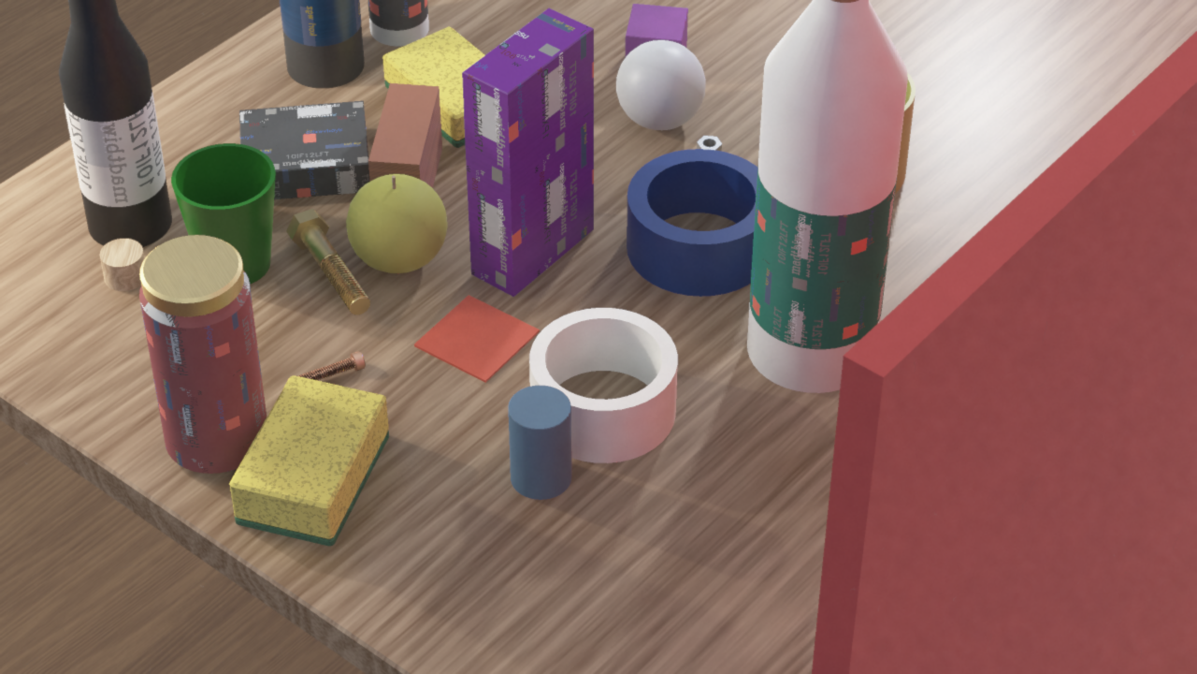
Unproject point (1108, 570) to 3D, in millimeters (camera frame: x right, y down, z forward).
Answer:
(294, 135, 1388)

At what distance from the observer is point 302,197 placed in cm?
174.7

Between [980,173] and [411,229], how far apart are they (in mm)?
430

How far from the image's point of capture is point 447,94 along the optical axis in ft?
5.868

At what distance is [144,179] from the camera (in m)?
1.672

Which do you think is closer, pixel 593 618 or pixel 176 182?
pixel 593 618

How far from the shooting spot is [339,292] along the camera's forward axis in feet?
5.424

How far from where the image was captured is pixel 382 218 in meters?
1.644

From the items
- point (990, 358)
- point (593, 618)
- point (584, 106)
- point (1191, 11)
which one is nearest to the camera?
point (990, 358)

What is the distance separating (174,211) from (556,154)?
11.75 inches

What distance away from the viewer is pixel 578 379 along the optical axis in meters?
1.612

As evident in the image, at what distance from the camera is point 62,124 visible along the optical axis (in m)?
3.260

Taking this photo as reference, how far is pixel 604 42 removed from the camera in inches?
74.25

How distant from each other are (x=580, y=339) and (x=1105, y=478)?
1.371ft

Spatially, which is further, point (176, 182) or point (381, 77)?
point (381, 77)

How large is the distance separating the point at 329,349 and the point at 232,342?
16.4cm

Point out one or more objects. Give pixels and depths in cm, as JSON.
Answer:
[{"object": "bolt", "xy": [338, 367], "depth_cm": 160.7}, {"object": "cylinder", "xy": [540, 442], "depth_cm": 149.6}]

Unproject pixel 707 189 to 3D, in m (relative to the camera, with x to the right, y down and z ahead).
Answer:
(0.078, -0.105, 1.721)
